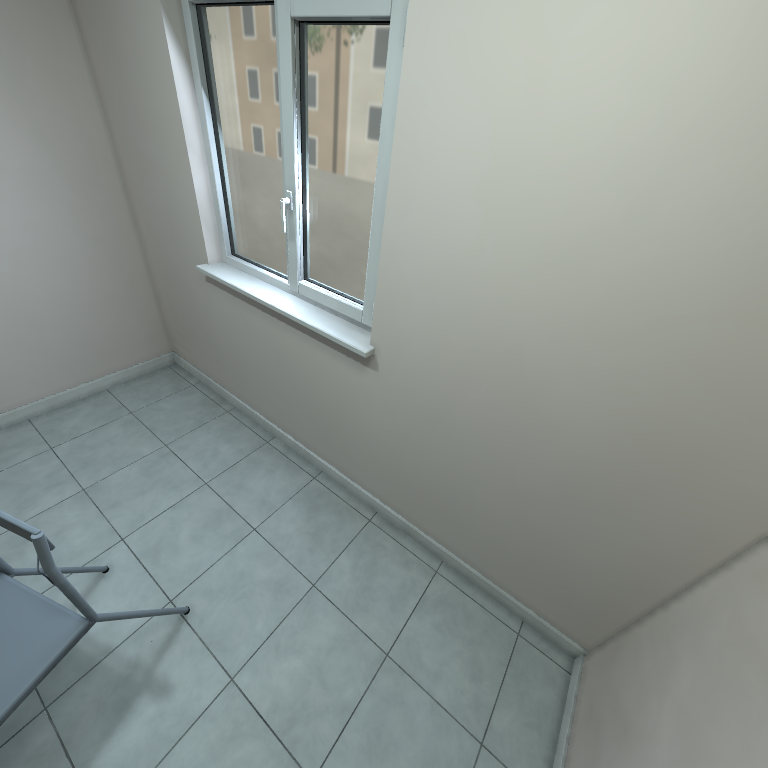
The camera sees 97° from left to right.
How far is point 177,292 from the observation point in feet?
7.439

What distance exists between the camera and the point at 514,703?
1.362 meters

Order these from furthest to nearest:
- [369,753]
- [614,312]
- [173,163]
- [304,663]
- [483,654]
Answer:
[173,163] → [483,654] → [304,663] → [369,753] → [614,312]

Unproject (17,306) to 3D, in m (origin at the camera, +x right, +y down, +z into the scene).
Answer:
(-2.061, -0.436, 1.910)

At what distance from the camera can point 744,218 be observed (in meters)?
0.669

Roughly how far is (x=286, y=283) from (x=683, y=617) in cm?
195.6

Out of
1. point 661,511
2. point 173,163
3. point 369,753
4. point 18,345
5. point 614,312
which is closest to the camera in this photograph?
point 614,312

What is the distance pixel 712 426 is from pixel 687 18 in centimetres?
84.3

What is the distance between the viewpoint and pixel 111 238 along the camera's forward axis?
6.948ft

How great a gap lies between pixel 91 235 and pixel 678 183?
275.1 centimetres

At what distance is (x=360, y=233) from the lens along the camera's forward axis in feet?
10.869

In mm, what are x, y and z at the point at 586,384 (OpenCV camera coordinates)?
(585, 1, 981)

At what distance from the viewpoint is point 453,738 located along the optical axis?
1.261 meters

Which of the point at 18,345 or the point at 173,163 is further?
the point at 18,345

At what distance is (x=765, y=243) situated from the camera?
66.7 centimetres

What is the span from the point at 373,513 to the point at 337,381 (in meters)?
0.823

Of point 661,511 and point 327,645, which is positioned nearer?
point 661,511

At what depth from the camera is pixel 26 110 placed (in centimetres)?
163.5

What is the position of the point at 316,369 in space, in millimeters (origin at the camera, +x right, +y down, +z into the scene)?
(-342, -74, 1723)

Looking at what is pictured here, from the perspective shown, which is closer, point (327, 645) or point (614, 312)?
point (614, 312)

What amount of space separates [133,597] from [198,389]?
4.775 ft

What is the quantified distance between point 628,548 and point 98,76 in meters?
3.157

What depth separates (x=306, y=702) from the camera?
1289mm
